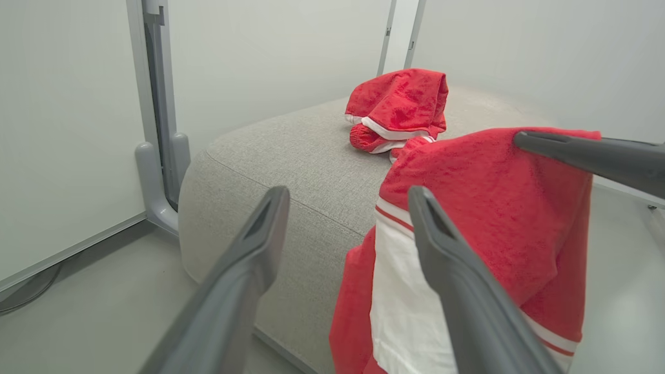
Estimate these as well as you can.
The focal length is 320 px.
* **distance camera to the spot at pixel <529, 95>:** 1171 mm
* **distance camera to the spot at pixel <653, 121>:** 983 mm
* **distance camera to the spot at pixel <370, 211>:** 362 mm
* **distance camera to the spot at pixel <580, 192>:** 170 mm
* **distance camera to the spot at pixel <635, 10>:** 894 mm
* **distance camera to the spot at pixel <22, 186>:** 525 mm
